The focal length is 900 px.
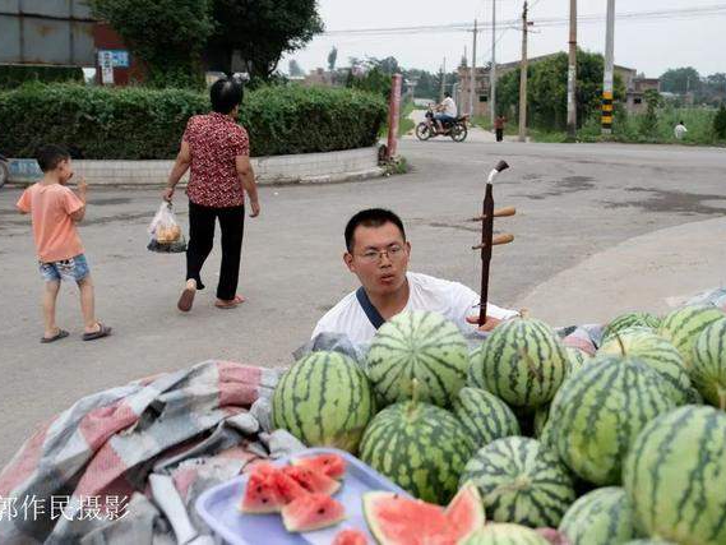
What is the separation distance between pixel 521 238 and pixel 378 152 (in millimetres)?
9108

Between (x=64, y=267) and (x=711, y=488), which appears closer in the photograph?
(x=711, y=488)

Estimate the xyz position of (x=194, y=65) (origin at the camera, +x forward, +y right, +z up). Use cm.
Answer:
(2099, -392, 481)

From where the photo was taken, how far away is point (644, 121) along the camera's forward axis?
120 feet

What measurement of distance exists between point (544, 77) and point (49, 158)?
2141 inches

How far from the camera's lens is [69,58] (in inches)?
922

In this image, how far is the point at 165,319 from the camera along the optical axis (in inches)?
310

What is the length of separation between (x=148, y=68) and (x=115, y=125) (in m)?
4.65

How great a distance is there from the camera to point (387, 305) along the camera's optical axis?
155 inches

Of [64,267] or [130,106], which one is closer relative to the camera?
[64,267]

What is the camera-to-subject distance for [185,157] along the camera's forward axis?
819 centimetres

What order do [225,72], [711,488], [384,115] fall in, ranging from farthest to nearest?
1. [225,72]
2. [384,115]
3. [711,488]

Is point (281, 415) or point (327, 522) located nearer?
point (327, 522)

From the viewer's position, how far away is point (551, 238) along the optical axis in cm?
1177

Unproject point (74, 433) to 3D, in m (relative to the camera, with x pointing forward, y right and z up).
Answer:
(2.59, -0.83, -0.46)

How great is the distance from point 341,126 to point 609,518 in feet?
57.7

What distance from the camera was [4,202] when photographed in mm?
14625

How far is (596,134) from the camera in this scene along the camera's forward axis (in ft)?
122

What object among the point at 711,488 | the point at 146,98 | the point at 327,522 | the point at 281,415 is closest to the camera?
the point at 711,488

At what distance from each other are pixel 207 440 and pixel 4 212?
12413 mm

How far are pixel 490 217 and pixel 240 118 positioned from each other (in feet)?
46.0

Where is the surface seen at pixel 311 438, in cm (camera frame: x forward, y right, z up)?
(235, -13, -43)

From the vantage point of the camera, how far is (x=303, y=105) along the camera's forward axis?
1792cm
